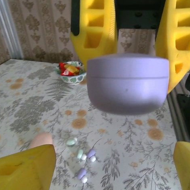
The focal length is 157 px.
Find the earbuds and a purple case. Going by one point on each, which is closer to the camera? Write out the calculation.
Earbuds: at (82, 156), depth ≈ 33.6 cm
Purple case: at (128, 83), depth ≈ 6.0 cm
Compare the depths: 6.0 < 33.6
Closer: purple case
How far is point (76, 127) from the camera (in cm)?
41.0
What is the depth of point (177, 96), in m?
0.531
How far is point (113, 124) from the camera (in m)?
0.424
